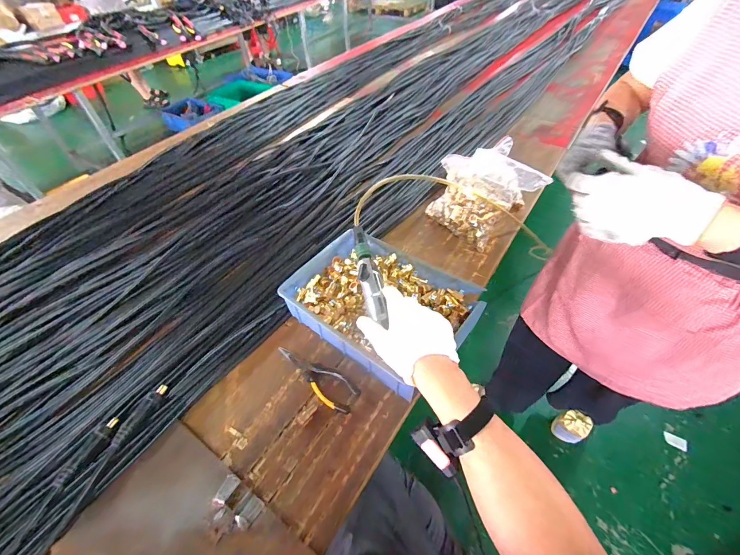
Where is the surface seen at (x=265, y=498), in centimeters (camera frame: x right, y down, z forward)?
(-14.0, 29.7, 44.0)

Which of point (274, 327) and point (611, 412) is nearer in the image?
point (274, 327)

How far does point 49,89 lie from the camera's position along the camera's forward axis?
148.2 cm

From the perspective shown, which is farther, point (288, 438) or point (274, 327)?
point (274, 327)

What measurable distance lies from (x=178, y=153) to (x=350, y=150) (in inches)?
20.53

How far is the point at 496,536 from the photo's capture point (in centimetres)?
36.1

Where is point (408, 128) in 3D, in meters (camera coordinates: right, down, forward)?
(0.127, -0.487, 1.072)

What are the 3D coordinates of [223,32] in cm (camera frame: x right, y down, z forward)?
(-91.0, -151.7, 203.3)

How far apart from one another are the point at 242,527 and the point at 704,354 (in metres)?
0.780

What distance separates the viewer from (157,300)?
2.117 ft

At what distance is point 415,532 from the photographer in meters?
0.664

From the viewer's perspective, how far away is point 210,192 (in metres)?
0.880

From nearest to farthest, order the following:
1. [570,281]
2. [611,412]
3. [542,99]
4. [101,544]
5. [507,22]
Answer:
[101,544]
[570,281]
[611,412]
[542,99]
[507,22]

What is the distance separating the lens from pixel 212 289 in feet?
2.182

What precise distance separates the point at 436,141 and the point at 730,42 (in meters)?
0.659

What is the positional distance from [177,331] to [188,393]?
13.0 centimetres

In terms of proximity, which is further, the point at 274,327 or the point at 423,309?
the point at 274,327

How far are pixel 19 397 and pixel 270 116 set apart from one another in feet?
3.430

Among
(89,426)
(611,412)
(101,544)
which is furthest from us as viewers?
(611,412)

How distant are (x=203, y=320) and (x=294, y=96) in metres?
1.049

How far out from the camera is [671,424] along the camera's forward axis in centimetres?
113.0

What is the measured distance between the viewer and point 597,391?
1063mm

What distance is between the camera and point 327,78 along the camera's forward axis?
1395 mm
